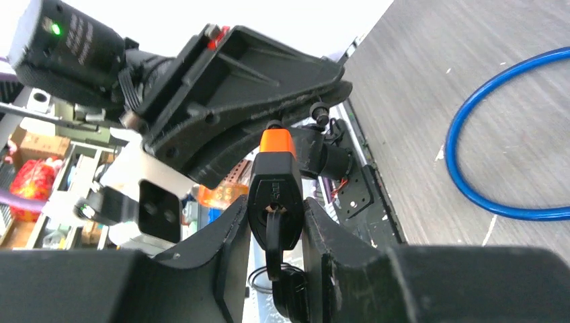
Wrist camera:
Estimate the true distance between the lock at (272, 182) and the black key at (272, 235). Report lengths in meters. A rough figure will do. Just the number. 0.02
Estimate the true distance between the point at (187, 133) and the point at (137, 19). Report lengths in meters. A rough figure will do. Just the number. 0.55
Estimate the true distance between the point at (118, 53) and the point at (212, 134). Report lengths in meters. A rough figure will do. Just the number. 0.09
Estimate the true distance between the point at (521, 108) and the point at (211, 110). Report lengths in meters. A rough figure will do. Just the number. 0.34
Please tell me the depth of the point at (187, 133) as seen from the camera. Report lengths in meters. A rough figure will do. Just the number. 0.17
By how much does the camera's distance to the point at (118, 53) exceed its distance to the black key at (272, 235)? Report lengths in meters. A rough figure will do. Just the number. 0.08
